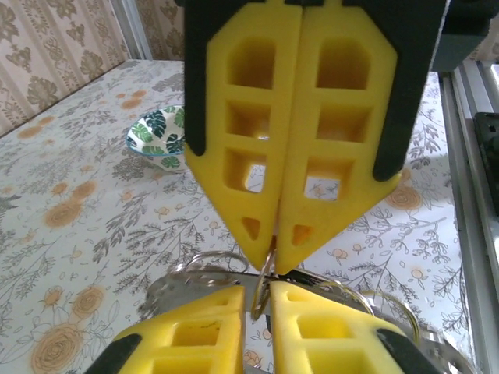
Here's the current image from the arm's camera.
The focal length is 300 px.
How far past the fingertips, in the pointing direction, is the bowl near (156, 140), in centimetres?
34.3
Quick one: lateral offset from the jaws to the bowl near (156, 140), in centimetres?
left: 13.8
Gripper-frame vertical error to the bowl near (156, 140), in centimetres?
down: 5.5
